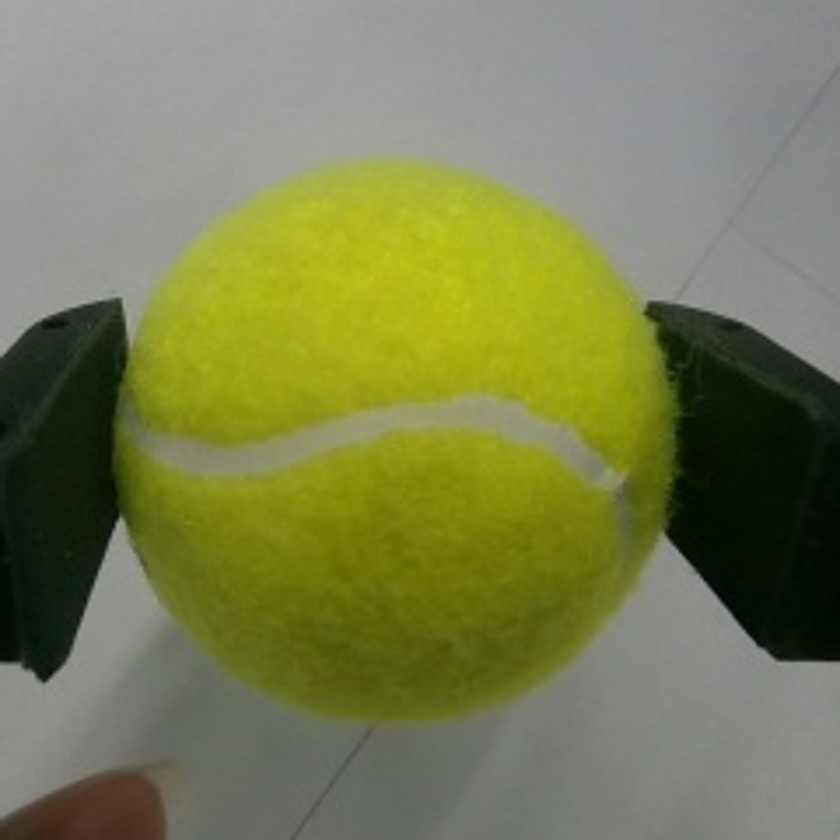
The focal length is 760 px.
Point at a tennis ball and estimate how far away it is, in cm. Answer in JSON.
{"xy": [397, 411], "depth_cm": 7.8}
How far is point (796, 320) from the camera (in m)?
0.203
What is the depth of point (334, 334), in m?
0.081
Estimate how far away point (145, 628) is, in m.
0.154
